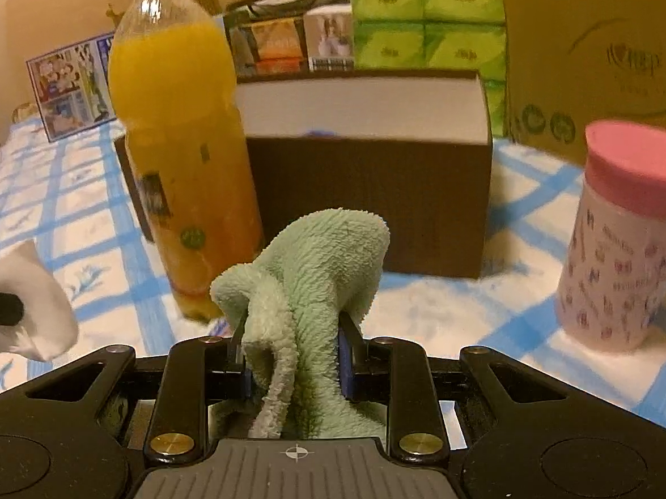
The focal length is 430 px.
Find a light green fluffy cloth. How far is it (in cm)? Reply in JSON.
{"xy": [319, 276], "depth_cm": 13.0}
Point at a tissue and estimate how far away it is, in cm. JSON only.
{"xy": [30, 304], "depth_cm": 20.7}
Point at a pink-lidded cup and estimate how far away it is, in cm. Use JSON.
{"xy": [631, 236], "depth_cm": 18.8}
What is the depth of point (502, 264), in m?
0.324
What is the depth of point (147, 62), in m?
0.237
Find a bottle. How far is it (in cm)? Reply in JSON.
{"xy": [183, 145], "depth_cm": 25.8}
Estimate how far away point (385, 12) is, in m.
0.600
